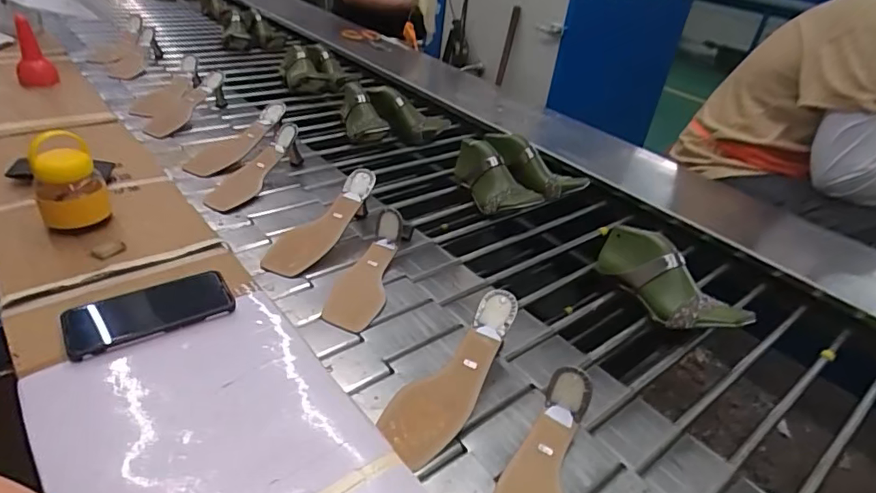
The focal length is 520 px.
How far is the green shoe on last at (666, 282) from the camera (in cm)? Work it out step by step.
Opposite edges: (615, 225), (733, 327)
Physical span across the view ≈ 22.7 cm
Apparent span = √((733 - 615)² + (327 - 225)²) = 156 px
Depth = focal length × physical span / apparent span = 520 × 22.7 / 156 = 75.7 cm
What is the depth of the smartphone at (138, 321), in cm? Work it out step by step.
Opposite edges: (63, 340), (228, 286)
Physical span across the view ≈ 19.5 cm
Apparent span = √((228 - 63)² + (340 - 286)²) = 174 px
Depth = focal length × physical span / apparent span = 520 × 19.5 / 174 = 58.3 cm
